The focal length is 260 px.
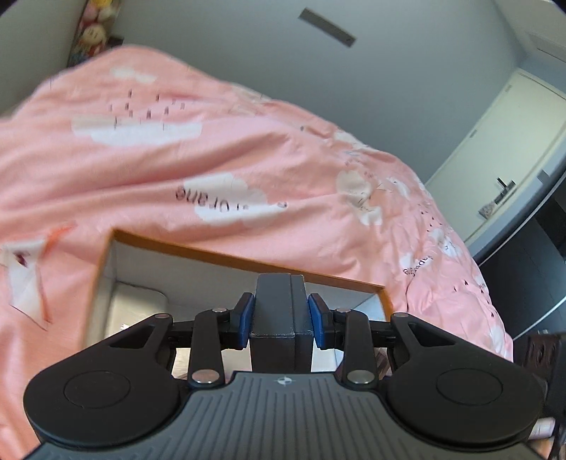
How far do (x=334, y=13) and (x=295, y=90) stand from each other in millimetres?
663

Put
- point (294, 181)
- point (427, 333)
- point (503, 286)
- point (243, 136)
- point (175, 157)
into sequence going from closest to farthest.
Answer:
point (427, 333)
point (175, 157)
point (243, 136)
point (294, 181)
point (503, 286)

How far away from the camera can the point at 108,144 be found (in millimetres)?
286

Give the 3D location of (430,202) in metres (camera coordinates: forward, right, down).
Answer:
(1.165, 0.732, -0.173)

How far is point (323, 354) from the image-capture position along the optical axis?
32.6 centimetres

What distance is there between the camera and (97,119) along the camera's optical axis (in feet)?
1.032

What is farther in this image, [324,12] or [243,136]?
[324,12]

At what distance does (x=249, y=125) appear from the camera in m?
0.439

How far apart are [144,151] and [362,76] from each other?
6.076 feet

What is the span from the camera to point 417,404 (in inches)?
1.76

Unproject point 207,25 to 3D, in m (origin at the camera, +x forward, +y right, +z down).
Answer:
(1.250, -0.491, -1.372)

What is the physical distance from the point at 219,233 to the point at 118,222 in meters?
0.133

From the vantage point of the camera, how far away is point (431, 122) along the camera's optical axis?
6.203ft

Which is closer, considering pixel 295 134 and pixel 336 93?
pixel 295 134

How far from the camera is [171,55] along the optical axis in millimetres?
1352

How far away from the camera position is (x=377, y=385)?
0.182 feet

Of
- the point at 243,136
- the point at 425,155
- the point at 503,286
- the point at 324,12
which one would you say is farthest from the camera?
the point at 425,155

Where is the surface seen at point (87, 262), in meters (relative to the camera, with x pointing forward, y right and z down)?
(0.226, -0.211, 0.028)

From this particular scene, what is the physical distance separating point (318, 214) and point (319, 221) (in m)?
0.014

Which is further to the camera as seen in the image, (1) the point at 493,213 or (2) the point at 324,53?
(1) the point at 493,213

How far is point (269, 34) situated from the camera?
4.448 feet

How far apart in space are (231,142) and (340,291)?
0.277 meters

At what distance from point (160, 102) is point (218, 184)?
31.3 centimetres
